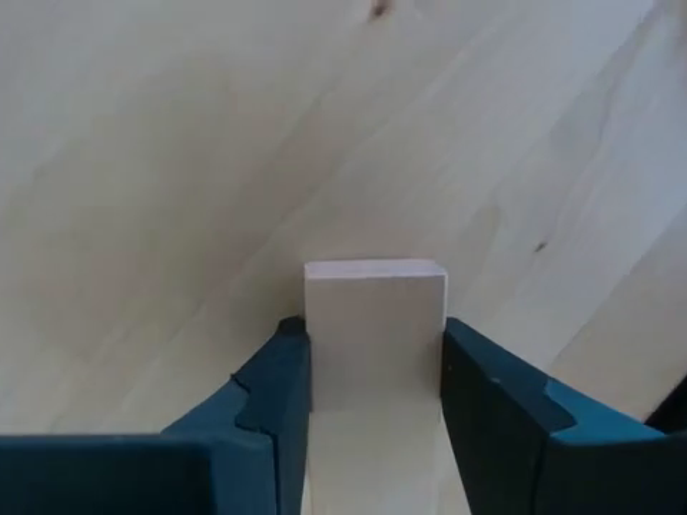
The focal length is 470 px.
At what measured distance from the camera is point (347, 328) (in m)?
0.10

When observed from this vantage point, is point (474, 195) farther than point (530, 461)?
Yes

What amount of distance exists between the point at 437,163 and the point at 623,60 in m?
0.05

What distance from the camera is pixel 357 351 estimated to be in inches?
4.15

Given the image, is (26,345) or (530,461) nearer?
(530,461)

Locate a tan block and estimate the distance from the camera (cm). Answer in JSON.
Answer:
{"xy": [377, 301], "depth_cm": 10.3}

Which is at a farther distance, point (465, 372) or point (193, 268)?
point (193, 268)

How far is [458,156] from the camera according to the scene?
0.339ft

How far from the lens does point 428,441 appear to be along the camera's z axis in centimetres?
11.3

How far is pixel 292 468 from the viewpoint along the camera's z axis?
7.6cm

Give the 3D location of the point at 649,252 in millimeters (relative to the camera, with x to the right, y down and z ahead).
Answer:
(76, -1, 117)

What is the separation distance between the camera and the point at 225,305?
103 millimetres

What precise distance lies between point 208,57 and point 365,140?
3.6cm

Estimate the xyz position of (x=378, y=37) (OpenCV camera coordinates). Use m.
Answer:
(0.007, -0.045, 0.095)

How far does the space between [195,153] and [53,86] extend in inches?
1.14

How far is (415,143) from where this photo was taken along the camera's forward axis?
101mm

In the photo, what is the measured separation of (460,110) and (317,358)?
63 millimetres

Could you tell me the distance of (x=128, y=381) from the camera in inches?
4.06
